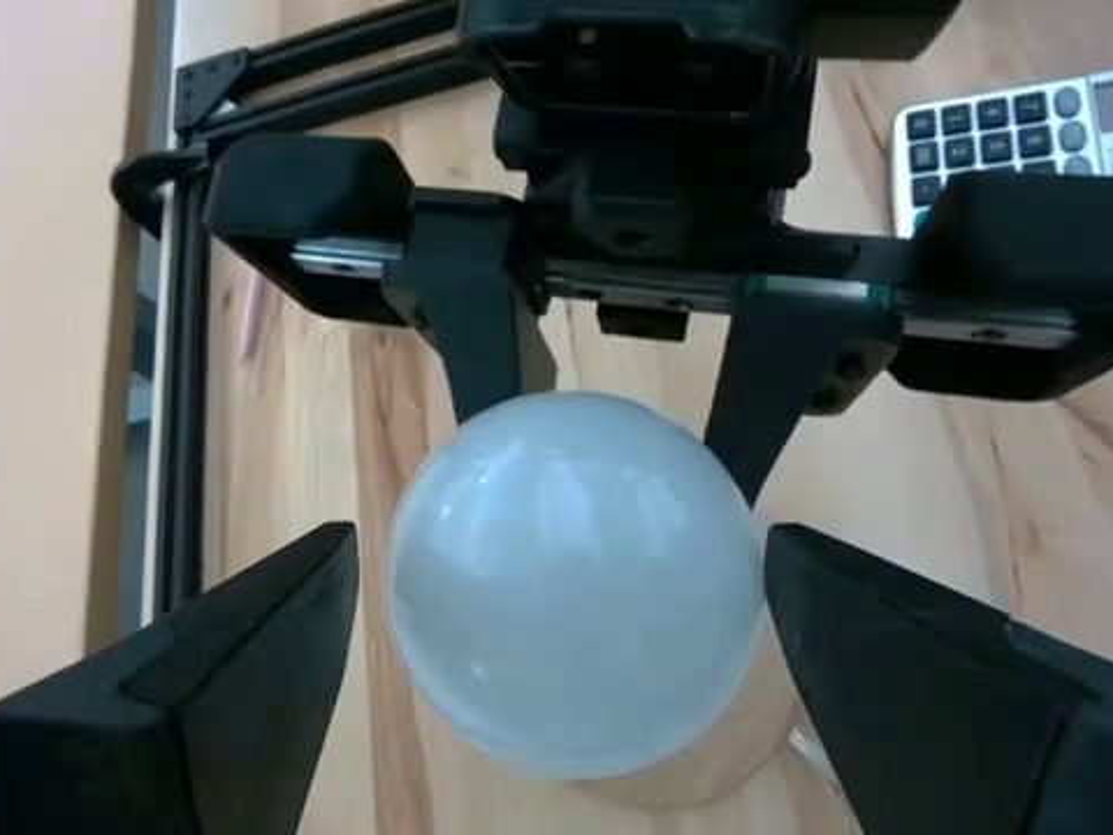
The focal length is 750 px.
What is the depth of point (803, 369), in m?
0.14
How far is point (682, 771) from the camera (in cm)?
34.5
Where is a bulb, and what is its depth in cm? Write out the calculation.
Pixel: (573, 571)
Edges: (575, 393), (575, 778)
Span in the image = 778 − 393 = 385 px
True span ≈ 6.1 cm
Distance from the camera = focal length × true span ÷ span in the image = 750 × 6.1 ÷ 385 = 11.9 cm
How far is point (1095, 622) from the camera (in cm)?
32.3
